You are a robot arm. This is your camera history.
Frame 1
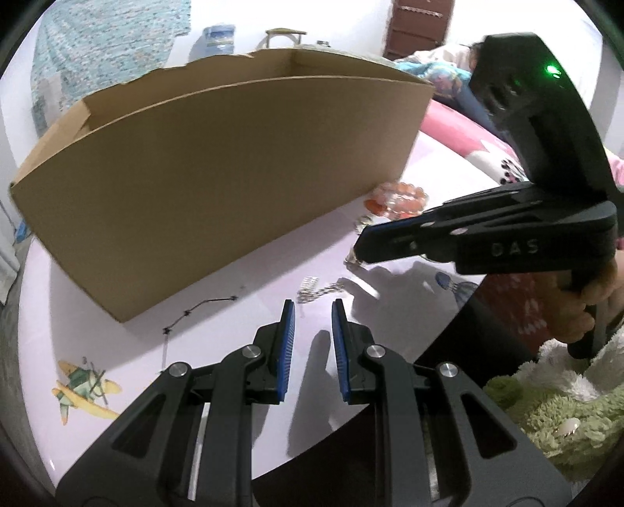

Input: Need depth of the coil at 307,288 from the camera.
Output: About 150 mm.
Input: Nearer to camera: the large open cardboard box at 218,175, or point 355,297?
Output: The large open cardboard box at 218,175.
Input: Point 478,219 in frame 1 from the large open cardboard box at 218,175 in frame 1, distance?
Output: About 119 mm.
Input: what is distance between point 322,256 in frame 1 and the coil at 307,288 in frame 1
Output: About 29 mm.
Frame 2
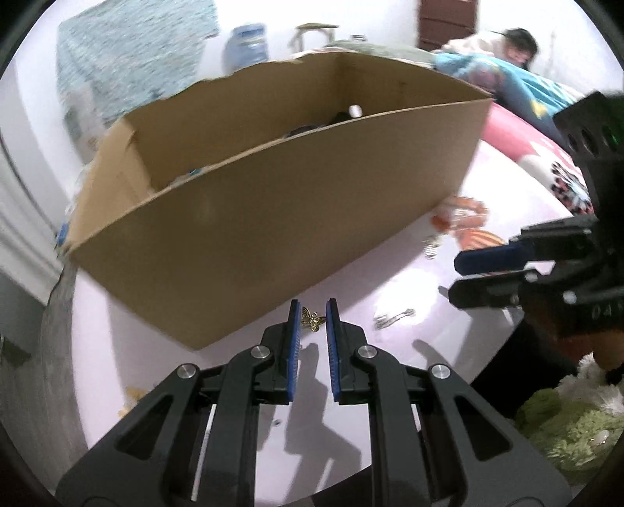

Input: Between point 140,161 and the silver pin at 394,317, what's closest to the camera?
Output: The silver pin at 394,317.
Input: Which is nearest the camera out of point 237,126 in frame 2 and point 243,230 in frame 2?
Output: Point 243,230 in frame 2.
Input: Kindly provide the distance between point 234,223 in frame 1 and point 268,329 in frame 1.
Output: About 64 mm.
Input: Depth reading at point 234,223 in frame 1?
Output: About 131 mm.
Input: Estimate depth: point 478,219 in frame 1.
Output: About 87 mm.
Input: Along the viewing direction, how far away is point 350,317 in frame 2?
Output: About 151 mm.
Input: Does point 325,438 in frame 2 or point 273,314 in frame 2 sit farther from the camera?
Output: Point 273,314 in frame 2.
